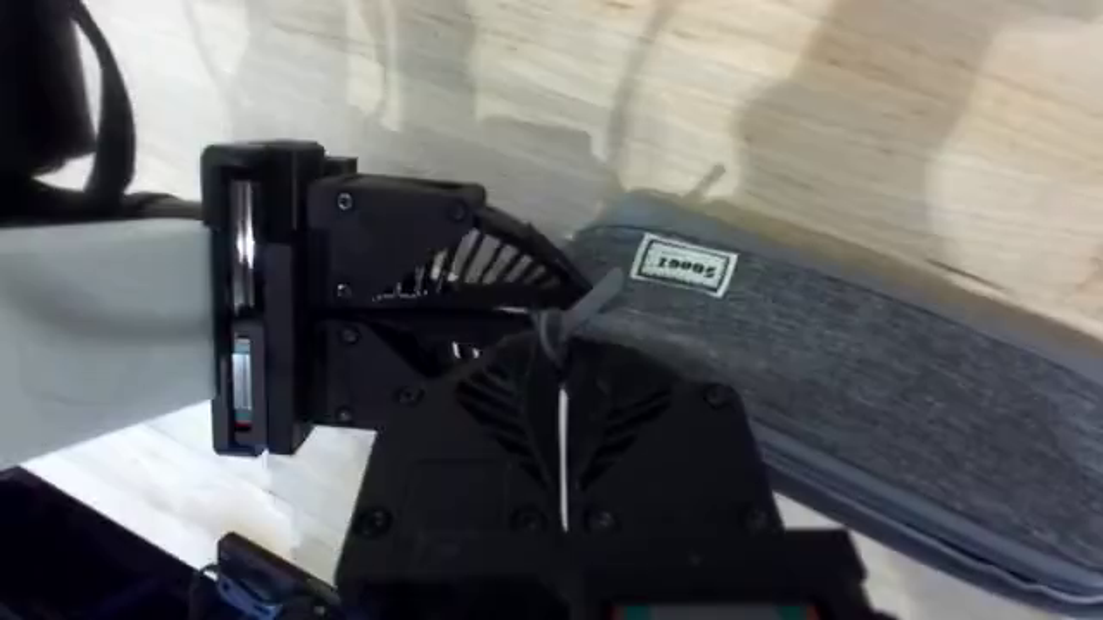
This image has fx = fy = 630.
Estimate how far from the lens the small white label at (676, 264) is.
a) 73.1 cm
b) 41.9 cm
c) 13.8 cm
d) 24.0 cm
d)
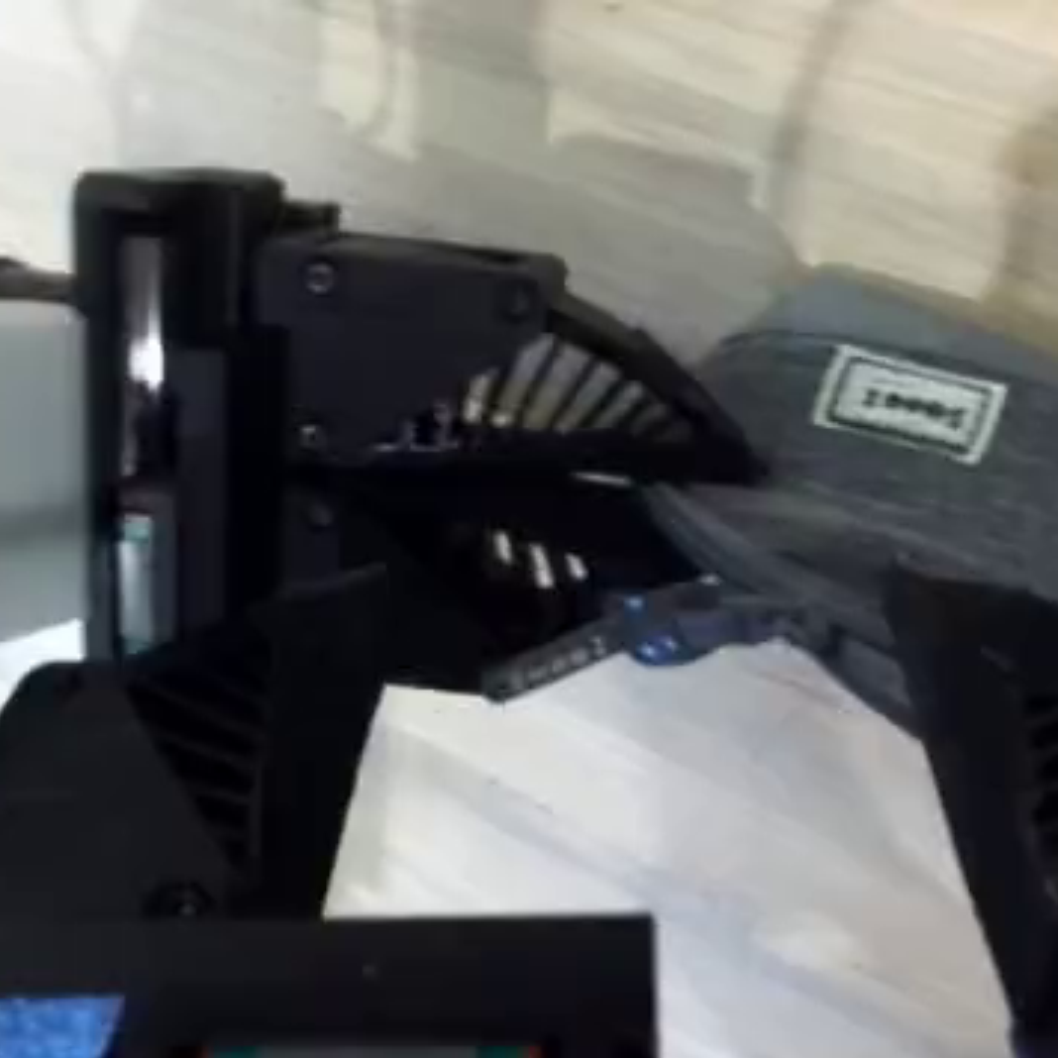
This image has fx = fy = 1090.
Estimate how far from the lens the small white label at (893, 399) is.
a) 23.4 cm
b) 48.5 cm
a)
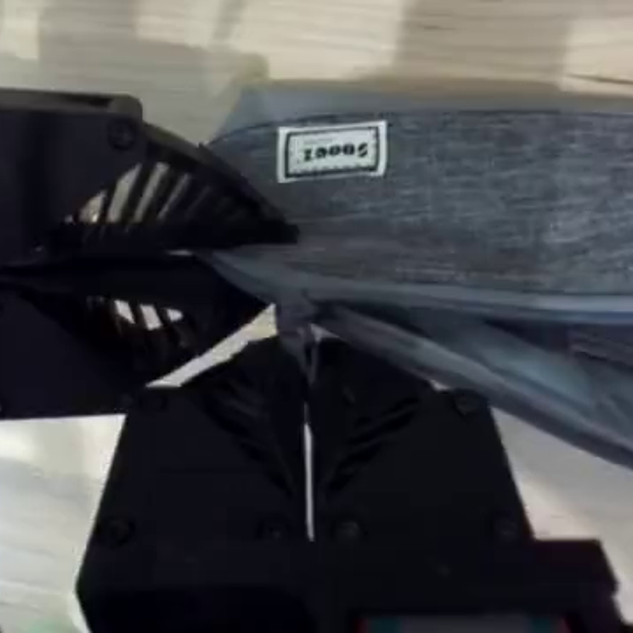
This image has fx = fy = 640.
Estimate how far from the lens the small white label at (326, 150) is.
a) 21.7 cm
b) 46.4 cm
a)
